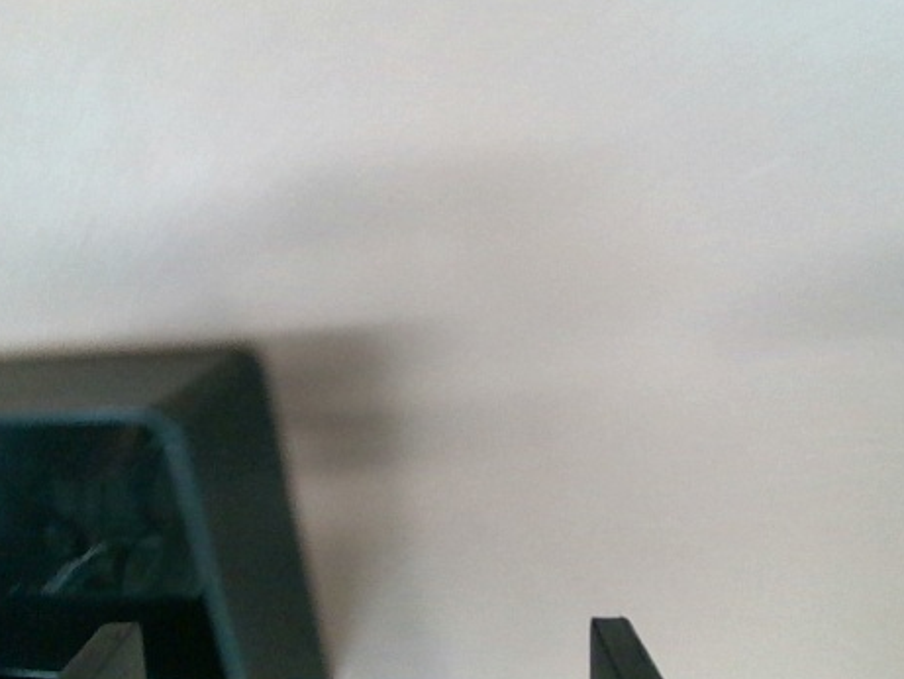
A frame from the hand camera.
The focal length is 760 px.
From the lens, the shallow black plastic box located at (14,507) is about 43.0 cm away.
In this image, the shallow black plastic box sits on the gripper's left.
